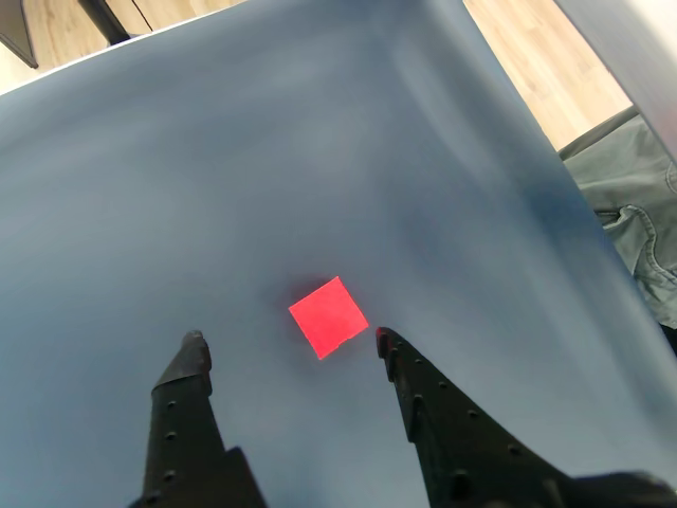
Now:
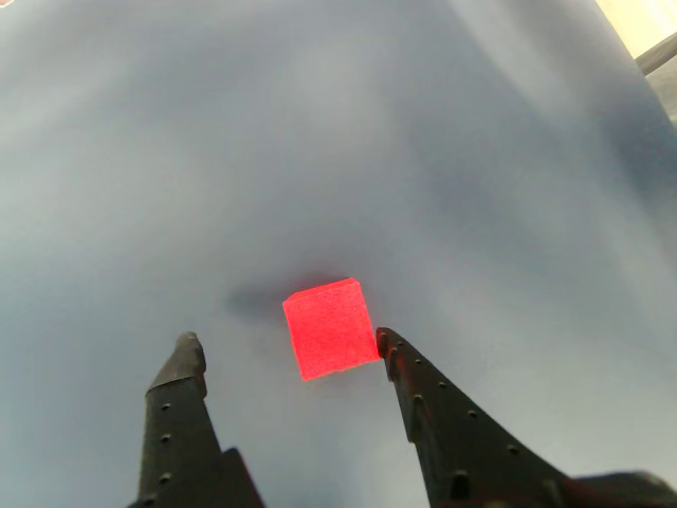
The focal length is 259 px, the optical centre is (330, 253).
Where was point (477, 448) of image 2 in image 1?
on the gripper
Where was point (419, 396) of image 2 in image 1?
on the gripper
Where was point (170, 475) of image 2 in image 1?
on the gripper
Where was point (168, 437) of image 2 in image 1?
on the gripper
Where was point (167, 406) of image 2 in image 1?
on the gripper
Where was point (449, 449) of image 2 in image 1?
on the gripper
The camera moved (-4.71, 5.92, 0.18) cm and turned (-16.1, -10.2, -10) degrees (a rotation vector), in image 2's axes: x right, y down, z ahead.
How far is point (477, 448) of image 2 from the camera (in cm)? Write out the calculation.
Match in image 1: it moves with the camera, so can't triangulate
Depth by eye ≈ 6.5 cm
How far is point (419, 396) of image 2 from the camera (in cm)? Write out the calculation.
Match in image 1: it moves with the camera, so can't triangulate
Depth by eye ≈ 8.3 cm
